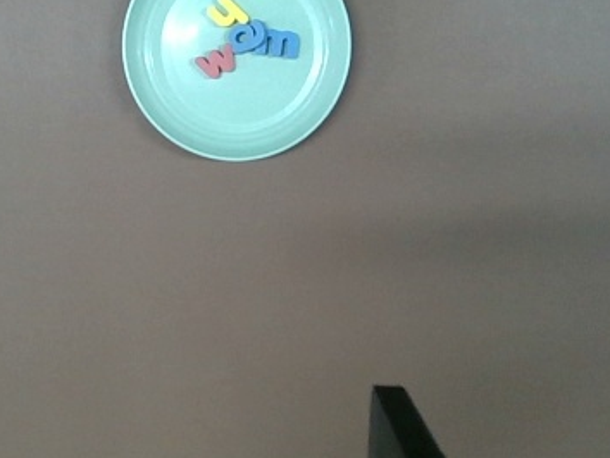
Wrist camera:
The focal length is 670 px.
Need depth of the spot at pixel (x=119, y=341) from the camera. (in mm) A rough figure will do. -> ~649 mm
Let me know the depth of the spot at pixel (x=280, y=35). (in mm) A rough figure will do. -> ~583 mm
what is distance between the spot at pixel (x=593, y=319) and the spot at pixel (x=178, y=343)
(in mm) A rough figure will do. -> ~400 mm
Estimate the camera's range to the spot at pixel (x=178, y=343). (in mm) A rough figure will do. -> ~655 mm
